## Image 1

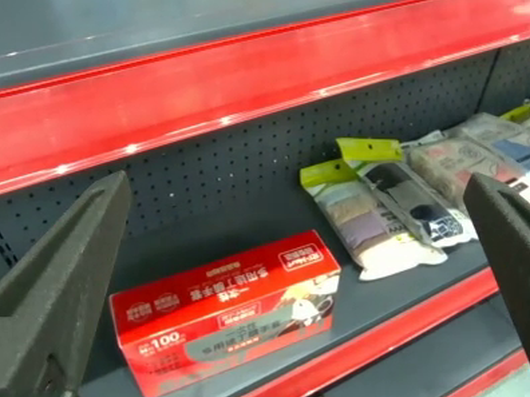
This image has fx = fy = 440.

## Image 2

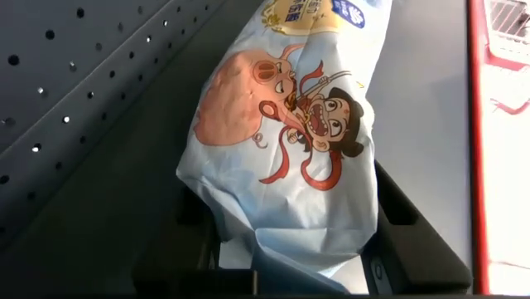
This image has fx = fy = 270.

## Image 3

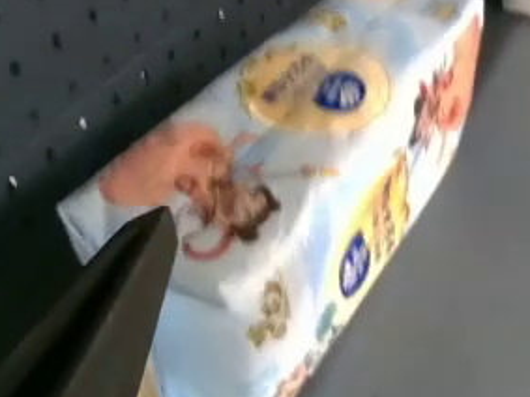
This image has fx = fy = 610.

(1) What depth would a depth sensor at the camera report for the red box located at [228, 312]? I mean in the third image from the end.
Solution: Roughly 44.2 cm
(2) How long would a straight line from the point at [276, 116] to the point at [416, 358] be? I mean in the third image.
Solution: Roughly 12.9 cm
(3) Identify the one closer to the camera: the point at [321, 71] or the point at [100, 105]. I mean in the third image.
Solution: The point at [321, 71]
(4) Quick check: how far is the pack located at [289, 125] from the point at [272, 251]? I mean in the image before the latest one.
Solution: Roughly 4.0 cm
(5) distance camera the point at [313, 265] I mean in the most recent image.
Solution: Roughly 21.4 cm
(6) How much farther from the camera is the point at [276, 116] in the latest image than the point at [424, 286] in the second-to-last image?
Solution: 17.1 cm
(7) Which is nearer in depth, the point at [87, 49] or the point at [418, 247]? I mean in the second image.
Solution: The point at [418, 247]
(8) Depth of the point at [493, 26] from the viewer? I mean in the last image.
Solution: Roughly 47.4 cm
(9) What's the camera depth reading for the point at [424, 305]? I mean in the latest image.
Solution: Roughly 29.2 cm
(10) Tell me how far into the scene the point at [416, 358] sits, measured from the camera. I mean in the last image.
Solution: Roughly 27.2 cm
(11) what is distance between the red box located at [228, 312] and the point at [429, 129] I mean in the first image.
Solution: Roughly 59.2 cm
